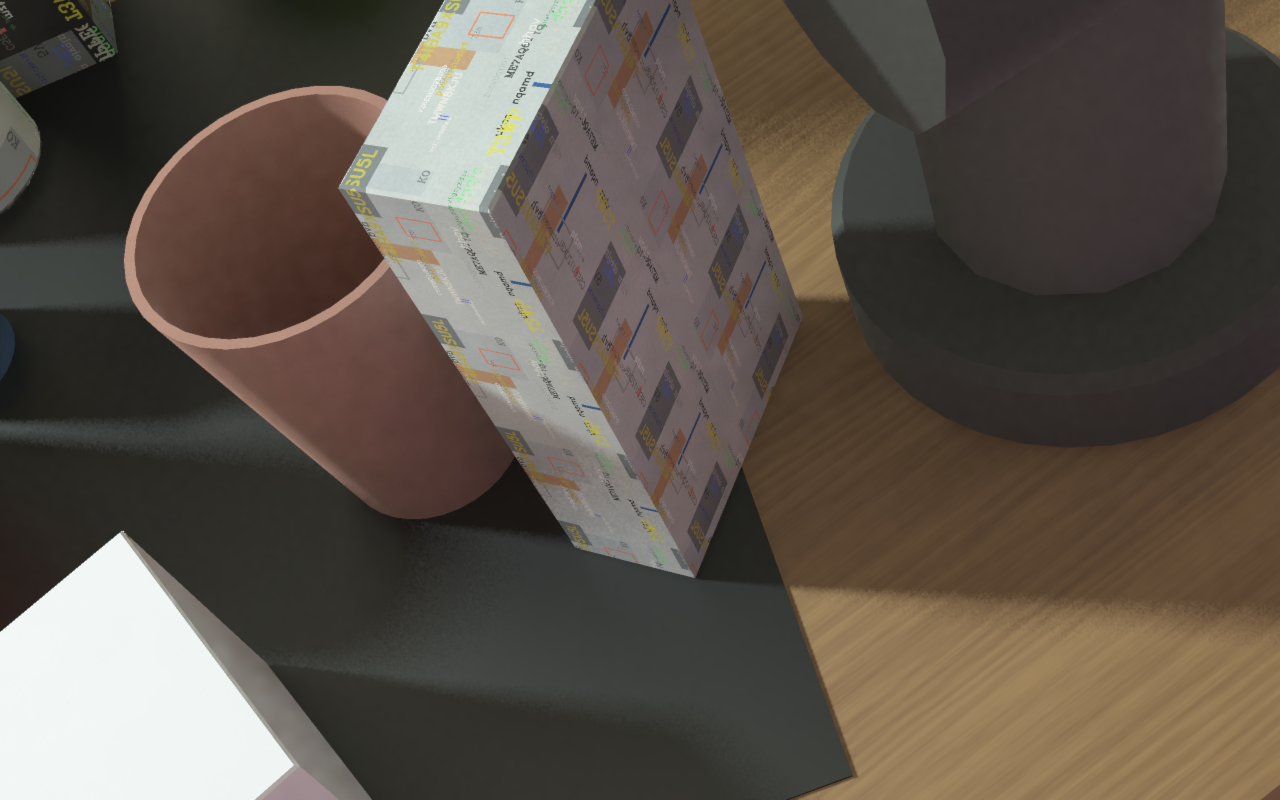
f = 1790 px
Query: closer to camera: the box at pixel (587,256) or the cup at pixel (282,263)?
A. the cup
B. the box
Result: B. the box
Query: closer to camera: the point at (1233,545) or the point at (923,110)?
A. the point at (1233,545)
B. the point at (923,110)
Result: B. the point at (923,110)
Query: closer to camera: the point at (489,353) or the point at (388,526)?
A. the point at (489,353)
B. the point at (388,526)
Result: A. the point at (489,353)
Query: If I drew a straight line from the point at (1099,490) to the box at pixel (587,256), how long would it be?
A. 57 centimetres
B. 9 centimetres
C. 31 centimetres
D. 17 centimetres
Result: D. 17 centimetres
